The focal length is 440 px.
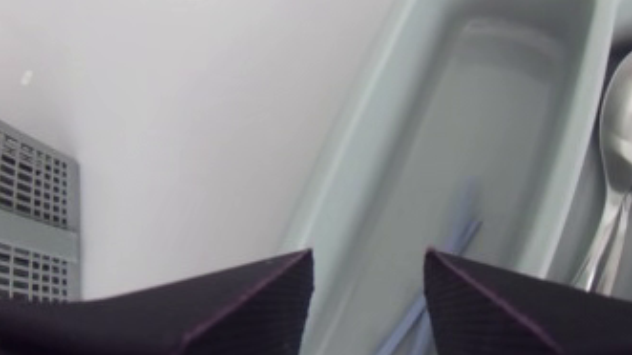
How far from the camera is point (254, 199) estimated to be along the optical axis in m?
0.236

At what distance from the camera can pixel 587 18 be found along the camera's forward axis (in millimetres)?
144

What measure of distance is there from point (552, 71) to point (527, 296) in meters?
0.171

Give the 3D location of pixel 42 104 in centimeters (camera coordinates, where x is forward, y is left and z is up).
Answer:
(35.4, 26.5, 6.4)

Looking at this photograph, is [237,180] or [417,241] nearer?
[417,241]

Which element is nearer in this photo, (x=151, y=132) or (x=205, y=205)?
(x=205, y=205)

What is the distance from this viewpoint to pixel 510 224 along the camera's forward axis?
0.180 meters

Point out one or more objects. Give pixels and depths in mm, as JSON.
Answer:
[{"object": "stick", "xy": [421, 342], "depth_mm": 181}]

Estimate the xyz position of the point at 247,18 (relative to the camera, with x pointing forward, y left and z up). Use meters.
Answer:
(0.280, 0.049, 0.107)

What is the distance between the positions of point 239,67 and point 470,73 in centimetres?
14.3

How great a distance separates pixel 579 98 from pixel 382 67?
78 mm

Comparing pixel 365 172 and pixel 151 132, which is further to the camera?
pixel 151 132

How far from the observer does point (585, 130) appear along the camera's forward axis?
130mm

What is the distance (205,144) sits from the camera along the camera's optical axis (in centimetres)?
26.0

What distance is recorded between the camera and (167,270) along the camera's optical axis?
0.244 m

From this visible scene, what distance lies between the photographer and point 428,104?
0.688 feet

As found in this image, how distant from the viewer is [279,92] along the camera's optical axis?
0.250 m

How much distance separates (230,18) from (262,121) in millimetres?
92
